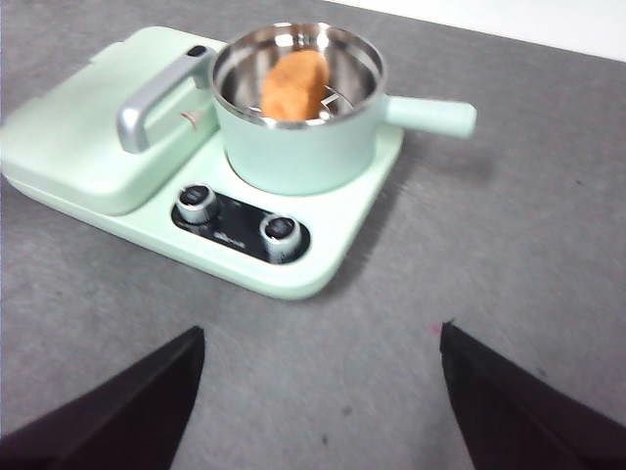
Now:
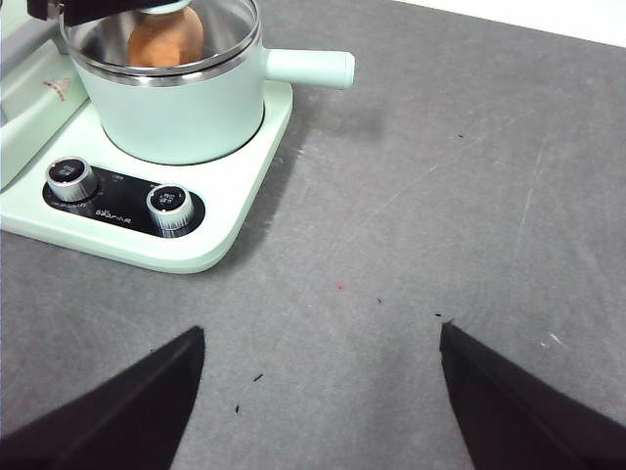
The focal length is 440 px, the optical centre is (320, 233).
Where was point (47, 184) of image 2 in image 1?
[176, 206]
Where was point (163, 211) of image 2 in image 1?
[273, 238]
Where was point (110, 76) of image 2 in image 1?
[242, 116]
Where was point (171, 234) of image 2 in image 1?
[278, 261]
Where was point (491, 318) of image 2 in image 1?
[604, 386]
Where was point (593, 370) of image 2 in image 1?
out of view
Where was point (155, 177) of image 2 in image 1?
[268, 206]
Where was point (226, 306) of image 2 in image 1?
[321, 335]
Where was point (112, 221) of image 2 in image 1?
[227, 244]
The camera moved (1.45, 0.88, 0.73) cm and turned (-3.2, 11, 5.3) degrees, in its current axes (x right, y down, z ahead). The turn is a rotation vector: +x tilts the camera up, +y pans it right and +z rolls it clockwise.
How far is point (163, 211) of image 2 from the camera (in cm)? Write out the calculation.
Same point in image 1: (273, 238)
Lens distortion: small
Without the rotation = (273, 238) rotated by (3.2, -11, -5.3) degrees = (184, 222)
Shift in x = 184 - 163 = 21 px
Pixels from centre = 184 - 320 = -136 px
Depth = (focal length · move right - pixels from centre · move ahead) / shift = (440 · 1.45 - (-136) · 0.73) / 21 = (638 - (-99.28)) / 21 = 737.28 / 21 = 35.1 cm
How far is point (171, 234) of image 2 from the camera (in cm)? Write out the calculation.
Same point in image 1: (278, 261)
Lens distortion: small
Without the rotation = (278, 261) rotated by (3.2, -11, -5.3) degrees = (192, 245)
Shift in x = 192 - 171 = 21 px
Pixels from centre = 192 - 320 = -128 px
Depth = (focal length · move right - pixels from centre · move ahead) / shift = (440 · 1.45 - (-128) · 0.73) / 21 = (638 - (-93.44)) / 21 = 731.44 / 21 = 34.8 cm
